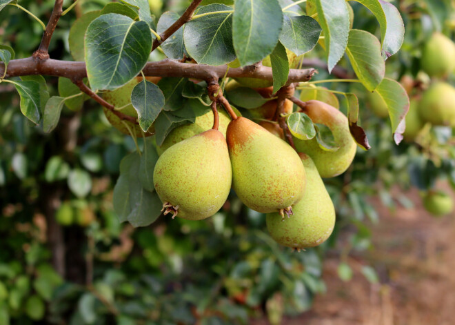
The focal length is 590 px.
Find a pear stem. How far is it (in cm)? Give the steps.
Location: (215, 116)
Endpoints: (214, 101), (216, 129)
Apparent size = √((216 - 214)² + (129 - 101)²) = 28 px
Physical size ≈ 2.5 cm
Depth = focal length · physical size / apparent size = 590 · 2.5 / 28 = 52.7 cm
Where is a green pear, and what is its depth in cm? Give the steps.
Location: (305, 214)
Endpoints: (292, 247), (320, 176)
Apparent size = √((320 - 292)² + (247 - 176)²) = 76 px
Physical size ≈ 7.0 cm
Depth = focal length · physical size / apparent size = 590 · 7.0 / 76 = 54.3 cm
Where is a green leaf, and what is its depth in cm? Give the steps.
Location: (116, 50)
Endpoints: (97, 90), (130, 18)
Apparent size = √((130 - 97)² + (90 - 18)²) = 79 px
Physical size ≈ 6.2 cm
Depth = focal length · physical size / apparent size = 590 · 6.2 / 79 = 46.3 cm
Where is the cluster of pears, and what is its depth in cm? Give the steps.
Location: (254, 174)
Endpoints: (155, 165), (342, 171)
Apparent size = √((342 - 155)² + (171 - 165)²) = 187 px
Physical size ≈ 16.2 cm
Depth = focal length · physical size / apparent size = 590 · 16.2 / 187 = 51.1 cm
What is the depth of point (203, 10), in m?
0.496
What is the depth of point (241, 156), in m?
0.517
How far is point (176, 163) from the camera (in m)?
0.492
